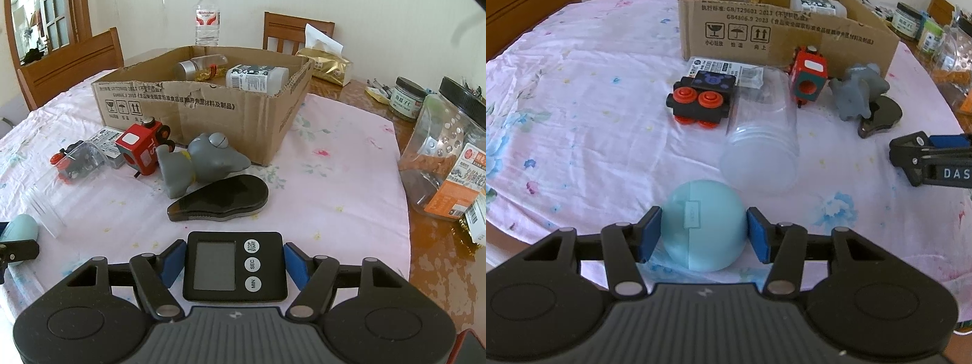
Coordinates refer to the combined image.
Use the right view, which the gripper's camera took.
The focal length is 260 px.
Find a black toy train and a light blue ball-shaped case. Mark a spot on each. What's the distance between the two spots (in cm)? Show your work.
Black toy train: pixel (701, 100), depth ≈ 20.0 cm
Light blue ball-shaped case: pixel (705, 224), depth ≈ 13.2 cm
Offset across the image ≈ 7.8 cm
Depth offset = 20.0 − 13.2 = 6.8 cm
Total distance = √(offset across the image² + depth offset²) = √(7.8² + 6.8²) = 10.3 cm
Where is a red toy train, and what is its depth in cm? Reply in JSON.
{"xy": [807, 74], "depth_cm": 20.4}
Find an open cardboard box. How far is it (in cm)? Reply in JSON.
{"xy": [778, 29], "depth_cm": 23.8}
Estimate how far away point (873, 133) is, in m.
0.218
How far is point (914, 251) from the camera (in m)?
0.138
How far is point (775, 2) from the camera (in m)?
0.416
